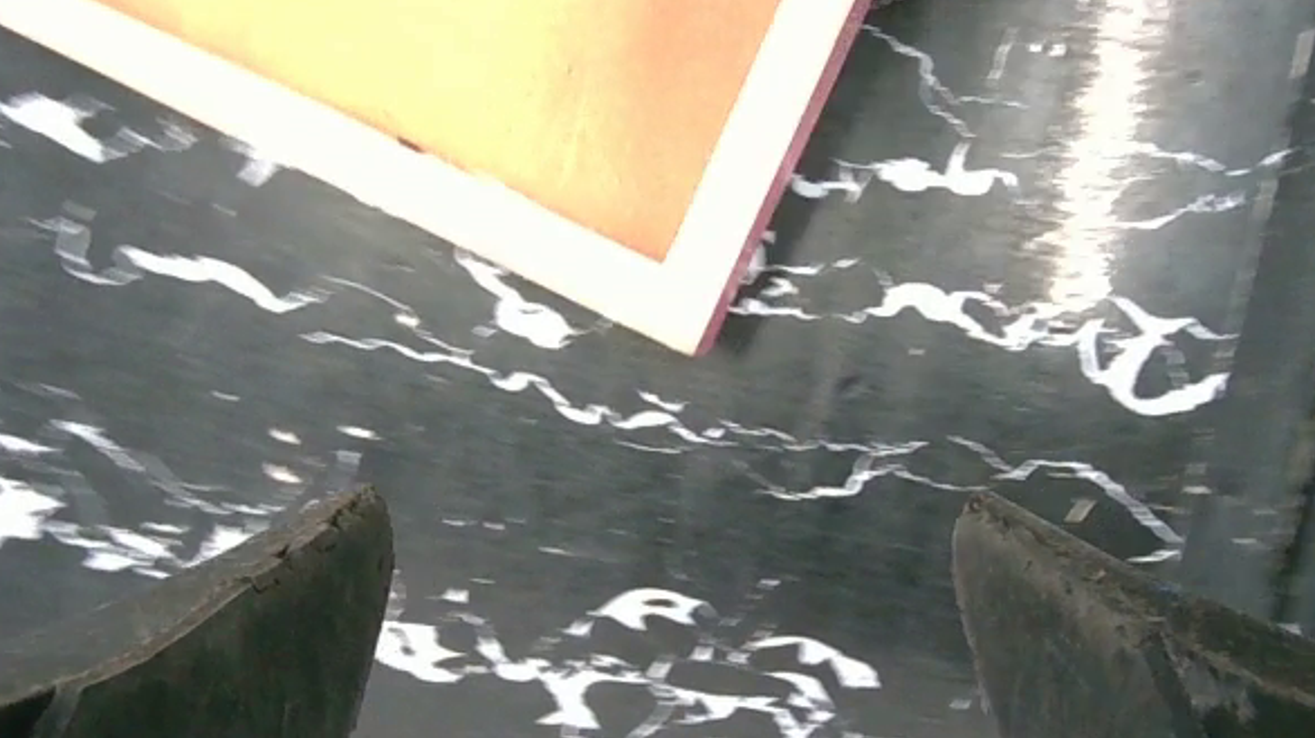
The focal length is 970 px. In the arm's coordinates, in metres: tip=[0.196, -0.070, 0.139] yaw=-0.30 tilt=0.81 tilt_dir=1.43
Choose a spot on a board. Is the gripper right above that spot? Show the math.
Board: pixel (515, 34)
Spot straight below the gripper: (751, 421)
Error right in the picture ≈ -0.057 m
Error up in the picture ≈ 0.100 m
Picture right, in the arm's axes = (cos(yaw), sin(yaw)) = (cos(-0.30), sin(-0.30)) = (0.955, -0.296)
Picture up, in the arm's axes = (-sin(yaw), cos(yaw)) = (0.296, 0.955)
Move = error right · picture right + error up · picture up = -0.057 · (0.955, -0.296) + 0.100 · (0.296, 0.955) = (-0.025, 0.112) m
New position = tip + move = (0.196, -0.070) + (-0.025, 0.112) = (0.171, 0.042) m
Distance to move = √((-0.025)² + 0.112²) = 0.115 m
Lined up (within 0.02 m)? 0.115 ≥ 0.02, so no
